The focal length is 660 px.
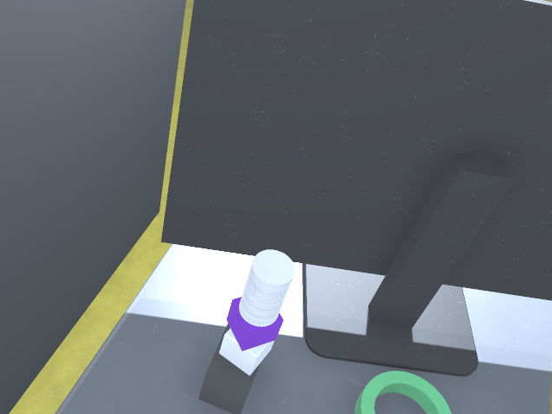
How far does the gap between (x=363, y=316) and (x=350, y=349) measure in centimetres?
5.4

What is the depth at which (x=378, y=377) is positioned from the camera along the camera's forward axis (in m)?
0.759

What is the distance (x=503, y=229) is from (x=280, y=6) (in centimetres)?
36.8

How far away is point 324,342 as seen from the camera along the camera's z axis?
2.595ft

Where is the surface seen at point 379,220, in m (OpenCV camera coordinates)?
(0.114, 0.015, 0.726)

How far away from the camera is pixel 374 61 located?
1.885ft

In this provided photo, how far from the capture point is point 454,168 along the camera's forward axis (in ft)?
2.120

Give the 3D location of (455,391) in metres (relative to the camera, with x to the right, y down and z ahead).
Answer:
(0.215, 0.221, 0.798)

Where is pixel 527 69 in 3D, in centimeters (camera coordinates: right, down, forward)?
(21.8, -11.9, 57.9)

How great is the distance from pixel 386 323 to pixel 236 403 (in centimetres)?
23.1

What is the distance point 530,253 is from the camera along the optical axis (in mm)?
763

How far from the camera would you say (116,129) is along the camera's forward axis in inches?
53.09

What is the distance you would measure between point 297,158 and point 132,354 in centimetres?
29.4

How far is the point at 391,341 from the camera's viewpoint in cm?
81.3

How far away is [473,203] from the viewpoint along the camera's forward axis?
2.185 ft

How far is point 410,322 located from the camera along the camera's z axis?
824 mm
